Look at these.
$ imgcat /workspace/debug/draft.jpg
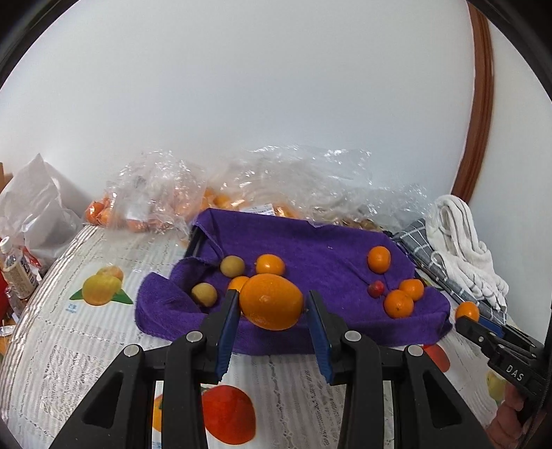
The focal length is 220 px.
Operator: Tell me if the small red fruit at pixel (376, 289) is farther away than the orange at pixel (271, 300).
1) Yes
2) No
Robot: 1
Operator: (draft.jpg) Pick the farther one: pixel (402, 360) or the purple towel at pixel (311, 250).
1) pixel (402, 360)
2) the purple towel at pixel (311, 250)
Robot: 2
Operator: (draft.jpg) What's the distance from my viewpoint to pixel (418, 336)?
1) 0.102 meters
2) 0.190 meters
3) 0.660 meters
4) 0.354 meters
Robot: 2
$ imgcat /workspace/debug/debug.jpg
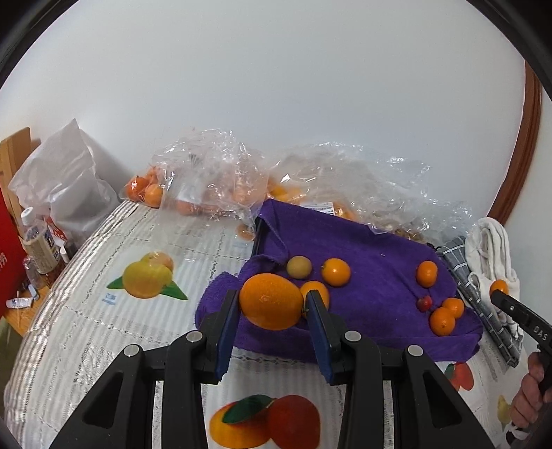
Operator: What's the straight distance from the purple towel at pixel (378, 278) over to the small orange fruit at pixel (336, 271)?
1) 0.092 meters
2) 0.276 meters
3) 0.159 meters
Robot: 1
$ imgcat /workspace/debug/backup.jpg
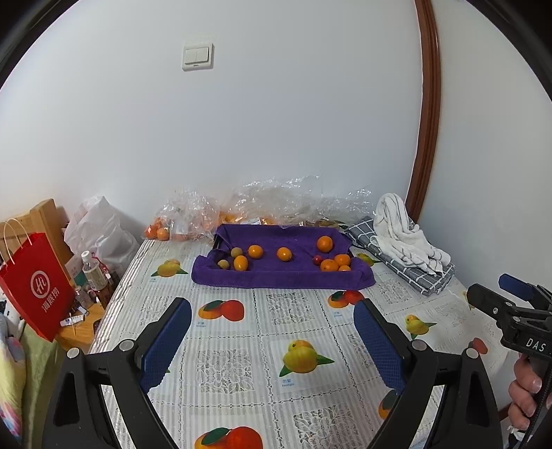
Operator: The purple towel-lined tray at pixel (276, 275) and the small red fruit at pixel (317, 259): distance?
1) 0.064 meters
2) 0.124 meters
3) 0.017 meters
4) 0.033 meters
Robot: 2
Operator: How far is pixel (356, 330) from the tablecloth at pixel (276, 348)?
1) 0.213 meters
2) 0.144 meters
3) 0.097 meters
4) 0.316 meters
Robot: 2
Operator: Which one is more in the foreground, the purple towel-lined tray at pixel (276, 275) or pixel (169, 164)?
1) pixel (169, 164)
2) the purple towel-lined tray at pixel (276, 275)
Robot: 2
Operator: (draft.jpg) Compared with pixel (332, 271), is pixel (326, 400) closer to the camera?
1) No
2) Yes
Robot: 2
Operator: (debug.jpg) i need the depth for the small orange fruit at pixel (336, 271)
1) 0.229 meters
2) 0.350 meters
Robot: 1
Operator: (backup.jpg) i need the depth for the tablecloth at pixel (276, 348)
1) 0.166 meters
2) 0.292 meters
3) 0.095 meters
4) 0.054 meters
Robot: 2
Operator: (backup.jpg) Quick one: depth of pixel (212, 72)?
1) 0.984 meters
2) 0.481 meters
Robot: 2
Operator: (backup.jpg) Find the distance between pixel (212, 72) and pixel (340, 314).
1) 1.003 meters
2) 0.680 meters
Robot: 2
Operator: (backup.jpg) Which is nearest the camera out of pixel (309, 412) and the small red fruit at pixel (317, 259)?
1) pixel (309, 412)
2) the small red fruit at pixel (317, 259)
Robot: 1
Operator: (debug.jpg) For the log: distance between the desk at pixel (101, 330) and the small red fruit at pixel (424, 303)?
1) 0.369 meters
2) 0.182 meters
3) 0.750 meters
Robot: 1
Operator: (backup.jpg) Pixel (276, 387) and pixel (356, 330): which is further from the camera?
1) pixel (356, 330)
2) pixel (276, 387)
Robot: 1
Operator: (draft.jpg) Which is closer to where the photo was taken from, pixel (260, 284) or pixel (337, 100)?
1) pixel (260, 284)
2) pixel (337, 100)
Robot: 1
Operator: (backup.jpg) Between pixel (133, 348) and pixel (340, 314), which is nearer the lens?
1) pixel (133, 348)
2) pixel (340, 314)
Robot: 1
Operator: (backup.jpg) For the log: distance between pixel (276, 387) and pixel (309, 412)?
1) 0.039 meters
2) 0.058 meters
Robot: 2
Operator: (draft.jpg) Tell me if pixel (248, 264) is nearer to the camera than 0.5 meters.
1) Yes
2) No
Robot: 1
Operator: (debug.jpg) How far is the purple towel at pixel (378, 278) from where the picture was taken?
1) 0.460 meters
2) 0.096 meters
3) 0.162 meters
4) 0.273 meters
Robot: 4
